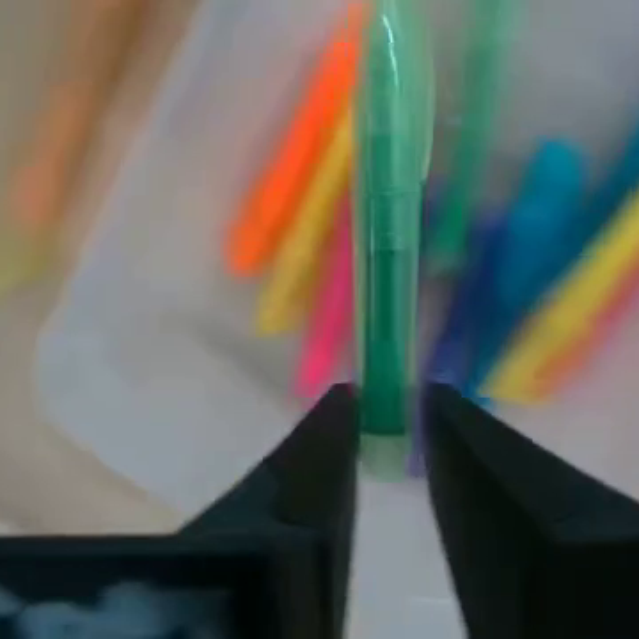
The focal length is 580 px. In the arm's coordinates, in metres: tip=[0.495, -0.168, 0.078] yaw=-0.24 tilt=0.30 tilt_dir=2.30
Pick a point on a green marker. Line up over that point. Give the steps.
Green marker: pixel (460, 185)
Where the gripper would land: (440, 331)
Gap right in the picture ≈ 0.005 m
Gap up in the picture ≈ 0.044 m
Picture right, in the arm's axes = (cos(yaw), sin(yaw)) = (cos(-0.24), sin(-0.24)) = (0.971, -0.238)
Picture up, in the arm's axes = (-sin(yaw), cos(yaw)) = (0.238, 0.971)
Move = gap right × picture right + gap up × picture up = 0.005 × (0.971, -0.238) + 0.044 × (0.238, 0.971) = (0.015, 0.042) m
Target = tip + move = (0.495, -0.168) + (0.015, 0.042) = (0.510, -0.126) m
Distance to move = √(0.015² + 0.042²) = 0.045 m
Lined up before moving (within 0.02 m)? 0.045 ≥ 0.02, so no
